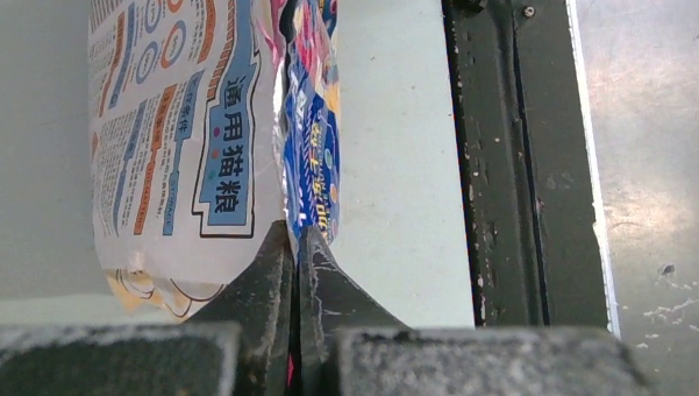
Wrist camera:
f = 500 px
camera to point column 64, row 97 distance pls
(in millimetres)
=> I'd say 394 millimetres.
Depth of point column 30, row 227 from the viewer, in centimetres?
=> The depth is 38.2 centimetres.
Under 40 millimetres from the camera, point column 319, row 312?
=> No.
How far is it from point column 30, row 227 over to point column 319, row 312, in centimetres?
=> Best guess: 39.0 centimetres.
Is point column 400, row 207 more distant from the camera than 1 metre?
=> No.
